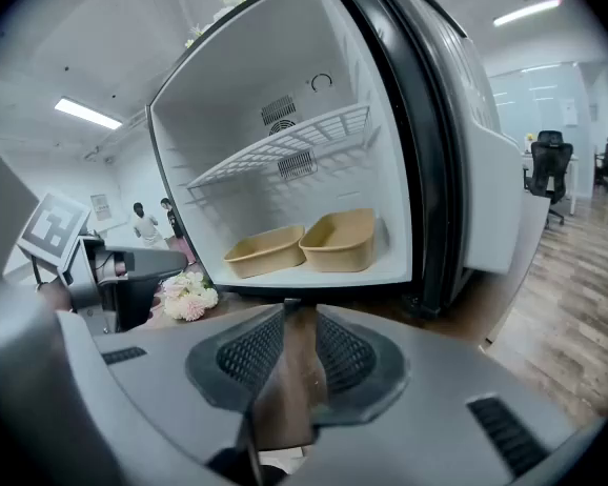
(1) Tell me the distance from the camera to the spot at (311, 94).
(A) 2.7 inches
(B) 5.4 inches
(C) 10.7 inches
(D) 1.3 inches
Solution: (C)
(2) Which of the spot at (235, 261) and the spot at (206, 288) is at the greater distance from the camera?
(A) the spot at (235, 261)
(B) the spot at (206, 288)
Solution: (B)
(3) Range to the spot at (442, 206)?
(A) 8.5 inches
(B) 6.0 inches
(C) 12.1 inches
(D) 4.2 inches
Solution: (D)
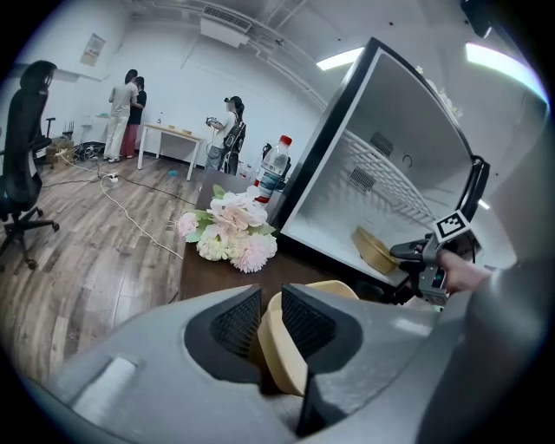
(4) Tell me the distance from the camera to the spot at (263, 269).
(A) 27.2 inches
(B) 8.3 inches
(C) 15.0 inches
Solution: (B)
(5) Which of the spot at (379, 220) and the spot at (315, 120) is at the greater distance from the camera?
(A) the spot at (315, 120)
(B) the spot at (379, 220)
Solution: (A)
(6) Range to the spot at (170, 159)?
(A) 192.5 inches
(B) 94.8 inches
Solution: (B)
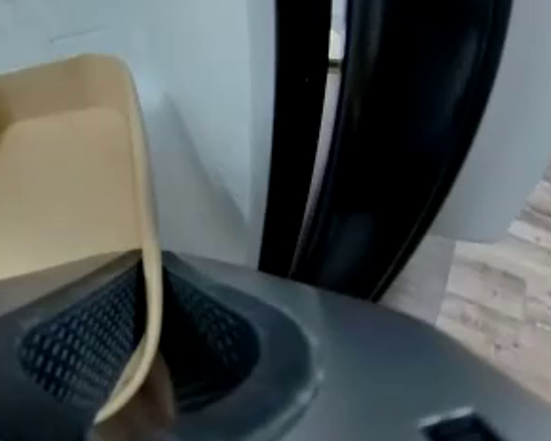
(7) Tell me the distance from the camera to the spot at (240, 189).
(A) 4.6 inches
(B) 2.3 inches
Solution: (A)
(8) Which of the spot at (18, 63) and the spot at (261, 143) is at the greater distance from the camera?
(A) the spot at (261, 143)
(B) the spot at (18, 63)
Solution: (B)
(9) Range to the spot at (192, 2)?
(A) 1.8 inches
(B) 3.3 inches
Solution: (B)
